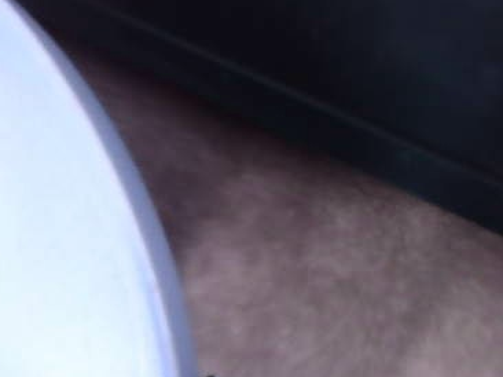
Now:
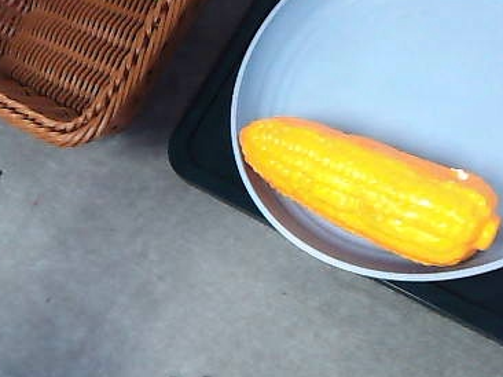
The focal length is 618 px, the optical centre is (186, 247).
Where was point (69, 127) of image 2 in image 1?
out of view
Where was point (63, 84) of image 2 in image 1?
out of view
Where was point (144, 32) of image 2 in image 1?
out of view
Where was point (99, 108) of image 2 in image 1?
out of view
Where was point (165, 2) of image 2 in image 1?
out of view
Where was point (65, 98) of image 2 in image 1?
out of view
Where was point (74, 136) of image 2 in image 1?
out of view
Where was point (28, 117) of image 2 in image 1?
out of view
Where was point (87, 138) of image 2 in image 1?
out of view
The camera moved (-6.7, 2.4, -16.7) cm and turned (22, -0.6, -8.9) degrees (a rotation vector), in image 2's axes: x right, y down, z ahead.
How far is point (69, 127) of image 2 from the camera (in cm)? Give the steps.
Match in image 1: out of view, so can't triangulate
Depth by eye ≈ 35.0 cm
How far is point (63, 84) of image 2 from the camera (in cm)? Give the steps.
Match in image 1: out of view, so can't triangulate
Depth by eye ≈ 43.3 cm
